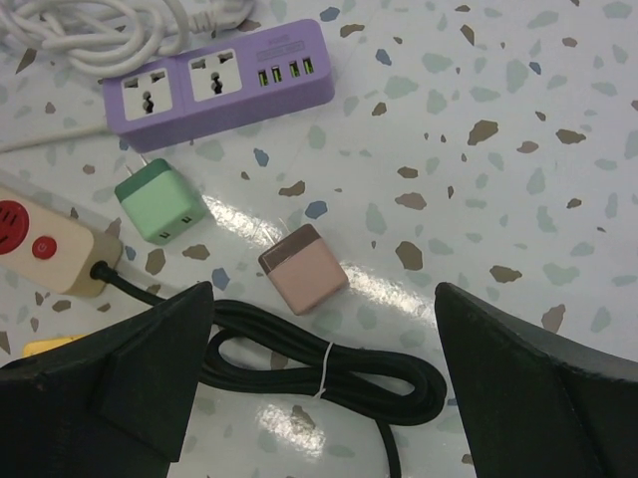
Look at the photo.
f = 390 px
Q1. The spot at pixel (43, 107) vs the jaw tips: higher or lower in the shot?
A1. Higher.

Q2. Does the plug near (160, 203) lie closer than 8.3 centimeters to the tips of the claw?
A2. Nope.

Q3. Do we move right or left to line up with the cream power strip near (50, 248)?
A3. left

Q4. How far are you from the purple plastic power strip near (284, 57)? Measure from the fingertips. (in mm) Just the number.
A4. 186

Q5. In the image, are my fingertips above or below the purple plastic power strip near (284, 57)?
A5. Below.

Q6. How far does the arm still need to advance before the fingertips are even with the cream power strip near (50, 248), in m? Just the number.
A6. 0.076

